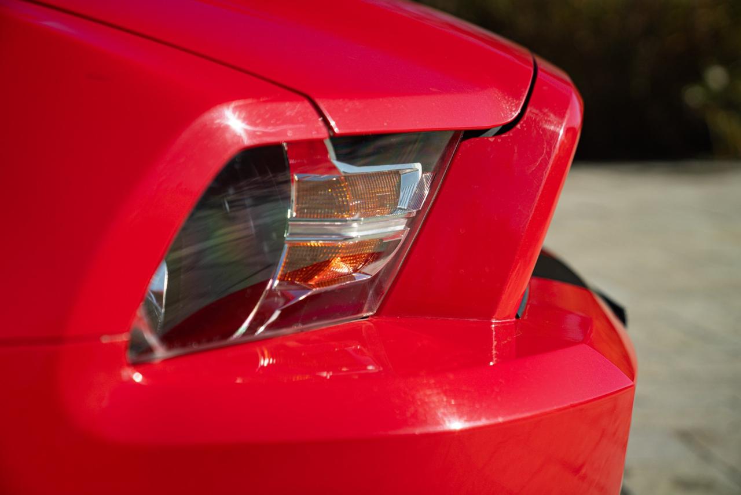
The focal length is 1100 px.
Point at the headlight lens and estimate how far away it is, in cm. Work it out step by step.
Position in the image: (292, 240)
Edge pixels: (132, 336), (458, 138)
Size in pixels = √((458 − 132)² + (336 − 138)²) = 381 px
True size ≈ 36.0 cm
Depth = focal length × true size / size in pixels = 1100 × 36.0 / 381 = 103.9 cm
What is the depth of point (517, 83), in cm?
113.3
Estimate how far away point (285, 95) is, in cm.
99.0
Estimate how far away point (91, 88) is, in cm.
95.8
